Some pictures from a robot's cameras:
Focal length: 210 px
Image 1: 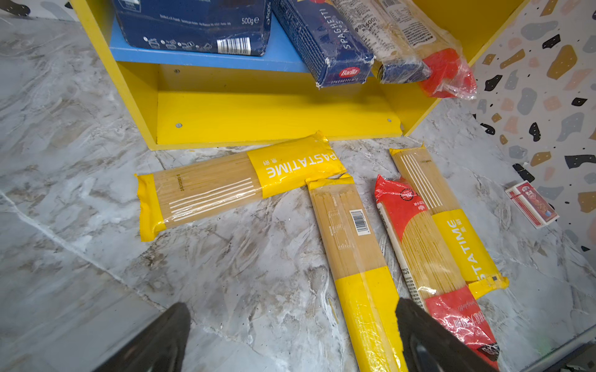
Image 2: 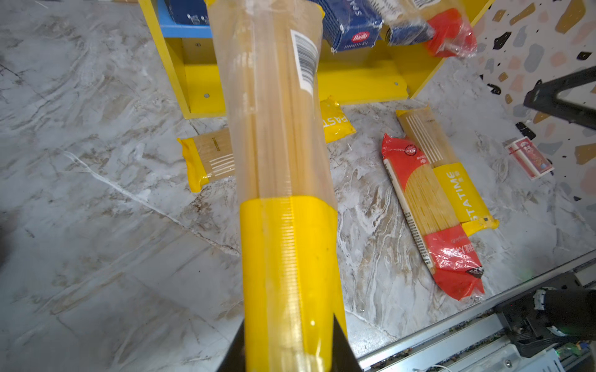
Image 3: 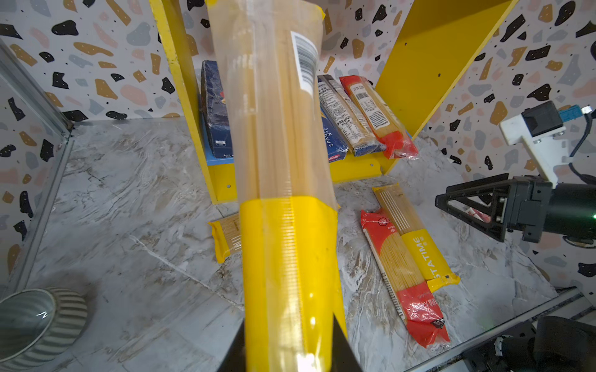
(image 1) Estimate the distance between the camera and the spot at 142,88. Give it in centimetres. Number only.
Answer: 28.6
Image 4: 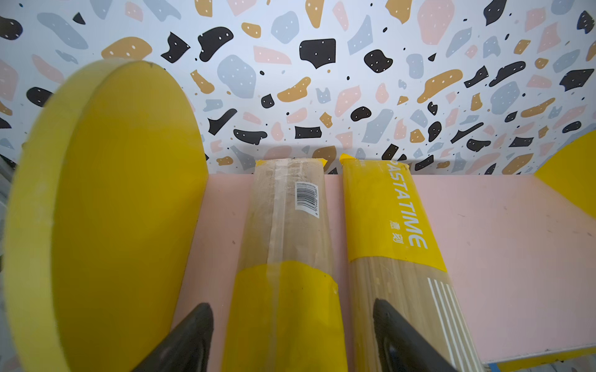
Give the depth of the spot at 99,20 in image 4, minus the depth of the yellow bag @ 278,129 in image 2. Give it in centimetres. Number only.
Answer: 17.5
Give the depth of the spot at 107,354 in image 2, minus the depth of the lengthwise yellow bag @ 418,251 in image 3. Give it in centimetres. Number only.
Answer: -24.9
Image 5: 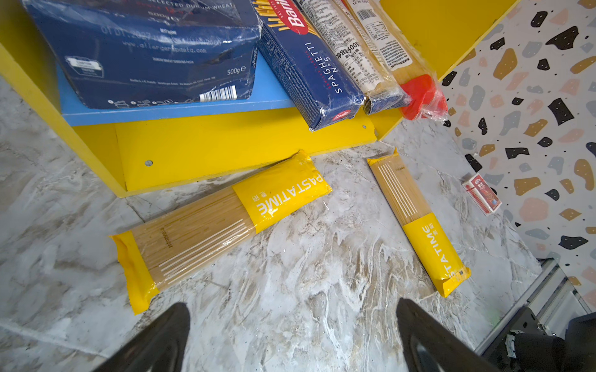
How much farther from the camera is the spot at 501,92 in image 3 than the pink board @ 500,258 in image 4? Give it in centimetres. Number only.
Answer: 41.6
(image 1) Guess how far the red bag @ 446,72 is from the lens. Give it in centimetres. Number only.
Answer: 28.1
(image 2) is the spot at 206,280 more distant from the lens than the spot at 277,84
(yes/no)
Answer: yes
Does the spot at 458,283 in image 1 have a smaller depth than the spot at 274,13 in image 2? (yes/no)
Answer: no
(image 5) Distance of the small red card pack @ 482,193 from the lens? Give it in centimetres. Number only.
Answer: 51.2
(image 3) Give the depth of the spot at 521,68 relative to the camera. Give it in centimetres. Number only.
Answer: 58.1
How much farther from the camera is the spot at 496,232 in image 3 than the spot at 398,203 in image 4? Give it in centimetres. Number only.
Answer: 3.6
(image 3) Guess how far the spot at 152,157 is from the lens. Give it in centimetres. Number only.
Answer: 55.1
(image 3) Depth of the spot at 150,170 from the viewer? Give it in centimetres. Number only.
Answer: 53.1
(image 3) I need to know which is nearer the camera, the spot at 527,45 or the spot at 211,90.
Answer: spot at 211,90
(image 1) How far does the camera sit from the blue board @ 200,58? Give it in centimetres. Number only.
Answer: 22.8
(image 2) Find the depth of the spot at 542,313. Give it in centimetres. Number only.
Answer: 34.3
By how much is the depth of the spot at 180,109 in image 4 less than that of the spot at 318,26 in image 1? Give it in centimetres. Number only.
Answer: 6.5
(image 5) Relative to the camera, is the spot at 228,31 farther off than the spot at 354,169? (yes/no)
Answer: no
